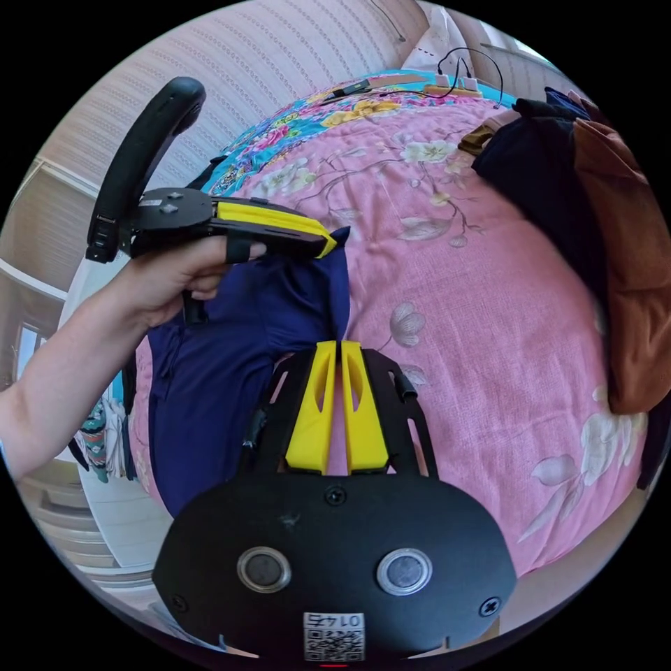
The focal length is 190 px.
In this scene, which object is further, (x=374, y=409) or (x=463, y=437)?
(x=463, y=437)

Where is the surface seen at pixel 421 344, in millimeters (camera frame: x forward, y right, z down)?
(149, 69, 2)

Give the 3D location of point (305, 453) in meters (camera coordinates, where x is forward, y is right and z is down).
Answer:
(0.061, -0.011, 0.038)

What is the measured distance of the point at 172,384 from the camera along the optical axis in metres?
0.305

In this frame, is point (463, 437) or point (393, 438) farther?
point (463, 437)

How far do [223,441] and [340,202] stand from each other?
35.5 cm

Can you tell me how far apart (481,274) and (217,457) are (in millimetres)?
379

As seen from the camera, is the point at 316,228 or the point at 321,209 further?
the point at 321,209

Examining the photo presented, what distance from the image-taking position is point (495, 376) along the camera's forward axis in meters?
0.118

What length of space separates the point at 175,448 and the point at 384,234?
1.594ft

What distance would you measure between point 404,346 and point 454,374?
4.7 cm

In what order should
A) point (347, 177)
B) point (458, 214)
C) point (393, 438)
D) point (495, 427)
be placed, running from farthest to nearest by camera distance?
1. point (347, 177)
2. point (458, 214)
3. point (495, 427)
4. point (393, 438)

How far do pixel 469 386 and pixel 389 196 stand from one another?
0.224 meters

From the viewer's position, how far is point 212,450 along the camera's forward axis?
0.738 ft

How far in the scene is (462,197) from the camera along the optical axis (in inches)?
6.31

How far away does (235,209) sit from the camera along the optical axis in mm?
123

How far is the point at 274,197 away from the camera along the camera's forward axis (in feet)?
0.927

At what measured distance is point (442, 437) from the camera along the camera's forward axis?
12.4cm

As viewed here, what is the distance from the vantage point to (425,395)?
0.451 ft

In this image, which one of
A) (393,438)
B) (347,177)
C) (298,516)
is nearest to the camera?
(298,516)

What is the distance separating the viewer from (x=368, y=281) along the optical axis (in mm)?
184

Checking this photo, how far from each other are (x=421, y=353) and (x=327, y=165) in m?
0.329

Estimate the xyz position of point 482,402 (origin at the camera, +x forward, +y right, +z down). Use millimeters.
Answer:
(118, 110, 46)
